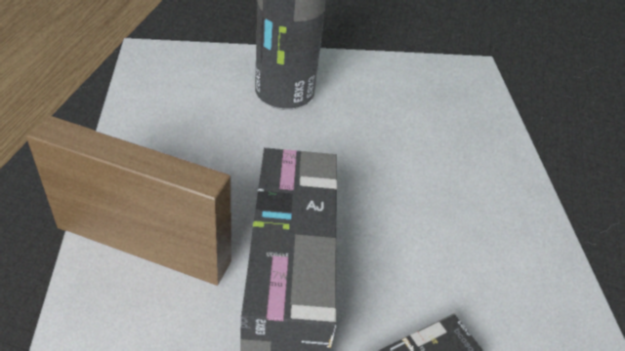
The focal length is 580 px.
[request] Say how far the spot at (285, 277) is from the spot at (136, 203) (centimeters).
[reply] 10.0
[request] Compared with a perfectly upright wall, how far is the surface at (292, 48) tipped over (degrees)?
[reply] 0
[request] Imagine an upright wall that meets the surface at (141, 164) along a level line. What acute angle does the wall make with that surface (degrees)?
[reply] 90
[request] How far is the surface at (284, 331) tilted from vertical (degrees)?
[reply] 0
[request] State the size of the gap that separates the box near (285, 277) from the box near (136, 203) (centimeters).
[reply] 1.4
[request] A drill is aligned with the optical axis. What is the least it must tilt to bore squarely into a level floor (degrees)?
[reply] 45
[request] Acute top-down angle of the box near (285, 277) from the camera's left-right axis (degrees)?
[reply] 88
